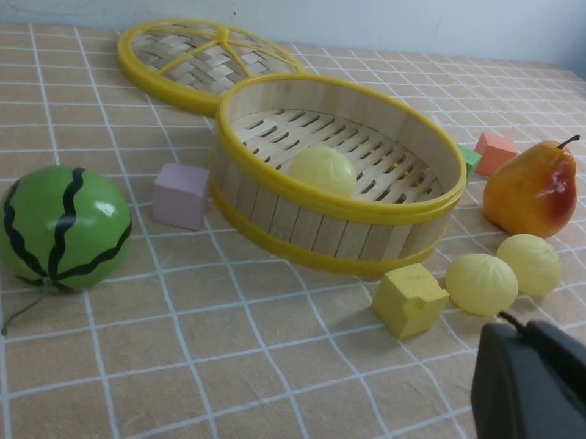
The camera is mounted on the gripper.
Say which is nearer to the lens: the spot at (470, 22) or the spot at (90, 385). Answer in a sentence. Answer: Of the spot at (470, 22) and the spot at (90, 385), nearest the camera position is the spot at (90, 385).
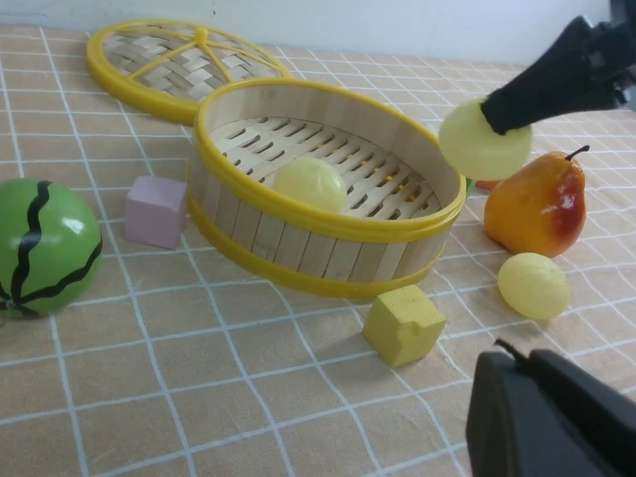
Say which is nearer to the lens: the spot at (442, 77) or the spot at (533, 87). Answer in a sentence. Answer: Of the spot at (442, 77) and the spot at (533, 87), nearest the camera position is the spot at (533, 87).
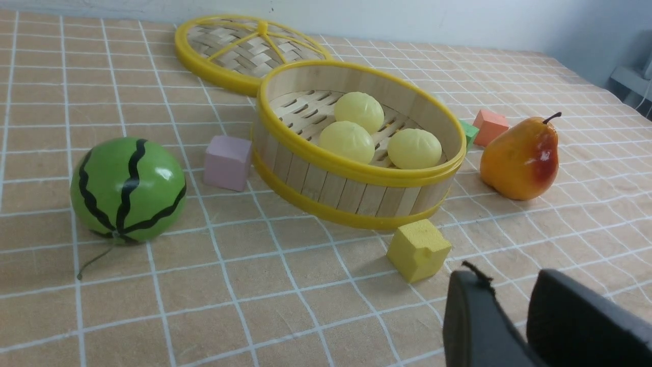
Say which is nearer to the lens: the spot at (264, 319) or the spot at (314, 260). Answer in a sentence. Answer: Of the spot at (264, 319) and the spot at (314, 260), nearest the camera position is the spot at (264, 319).
